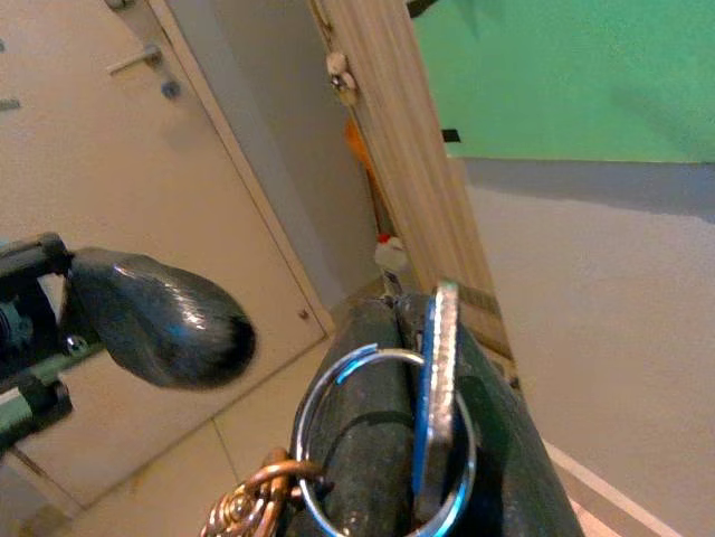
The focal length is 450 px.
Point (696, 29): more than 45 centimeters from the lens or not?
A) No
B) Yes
A
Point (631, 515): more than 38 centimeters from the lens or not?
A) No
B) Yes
B
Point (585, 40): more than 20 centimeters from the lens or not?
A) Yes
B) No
A
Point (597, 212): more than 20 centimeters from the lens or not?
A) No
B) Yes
B
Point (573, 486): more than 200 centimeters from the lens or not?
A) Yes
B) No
B
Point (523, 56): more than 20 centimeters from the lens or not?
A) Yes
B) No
A
